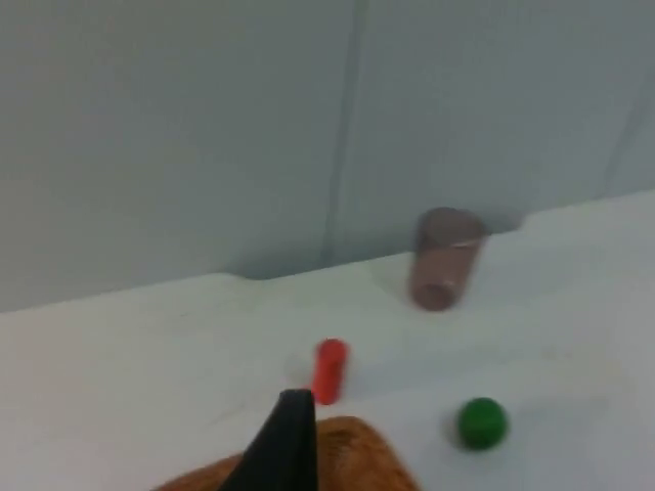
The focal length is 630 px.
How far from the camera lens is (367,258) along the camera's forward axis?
81.0cm

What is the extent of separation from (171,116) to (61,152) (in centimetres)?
10.4

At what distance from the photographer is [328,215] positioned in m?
0.74

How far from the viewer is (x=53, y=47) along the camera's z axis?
52.4cm

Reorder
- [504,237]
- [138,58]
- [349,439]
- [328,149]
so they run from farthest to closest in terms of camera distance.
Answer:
1. [504,237]
2. [328,149]
3. [138,58]
4. [349,439]

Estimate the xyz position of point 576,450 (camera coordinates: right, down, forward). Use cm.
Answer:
(21.8, 17.3, 56.4)

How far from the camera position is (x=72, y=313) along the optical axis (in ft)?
2.18

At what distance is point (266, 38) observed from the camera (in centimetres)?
57.6

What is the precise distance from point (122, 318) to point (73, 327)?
0.157 ft

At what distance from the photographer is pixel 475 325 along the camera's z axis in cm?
68.5

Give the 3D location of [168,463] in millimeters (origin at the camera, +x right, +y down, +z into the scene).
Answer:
(-136, 173, 529)

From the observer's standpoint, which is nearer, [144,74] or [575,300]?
[144,74]

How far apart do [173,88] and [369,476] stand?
0.38m

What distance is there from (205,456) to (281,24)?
0.39 m

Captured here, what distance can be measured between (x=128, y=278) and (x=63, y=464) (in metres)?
0.23

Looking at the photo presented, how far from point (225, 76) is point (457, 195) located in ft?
1.12

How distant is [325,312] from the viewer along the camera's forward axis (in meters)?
0.69

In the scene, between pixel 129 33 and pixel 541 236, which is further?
pixel 541 236

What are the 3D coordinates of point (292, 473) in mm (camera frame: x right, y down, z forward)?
(-6, 31, 90)

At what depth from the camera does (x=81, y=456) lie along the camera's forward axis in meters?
0.53

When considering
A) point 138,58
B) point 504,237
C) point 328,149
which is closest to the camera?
point 138,58

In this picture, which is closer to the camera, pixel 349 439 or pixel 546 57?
pixel 349 439

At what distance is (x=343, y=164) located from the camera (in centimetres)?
69.6
